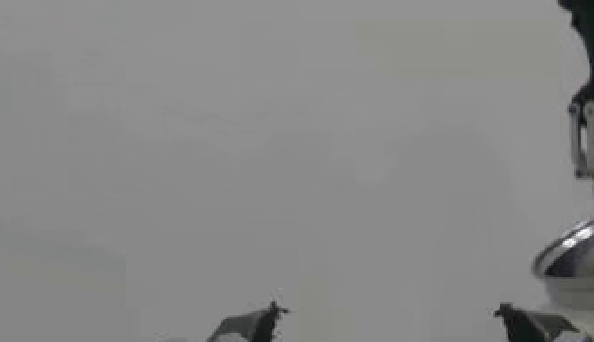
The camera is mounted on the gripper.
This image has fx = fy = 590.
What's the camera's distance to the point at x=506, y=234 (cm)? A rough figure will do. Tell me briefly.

I'd estimate 65 cm.

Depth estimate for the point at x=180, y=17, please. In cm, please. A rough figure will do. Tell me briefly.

Its depth is about 66 cm.

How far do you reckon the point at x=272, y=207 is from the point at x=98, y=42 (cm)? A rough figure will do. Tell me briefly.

They're about 26 cm apart.

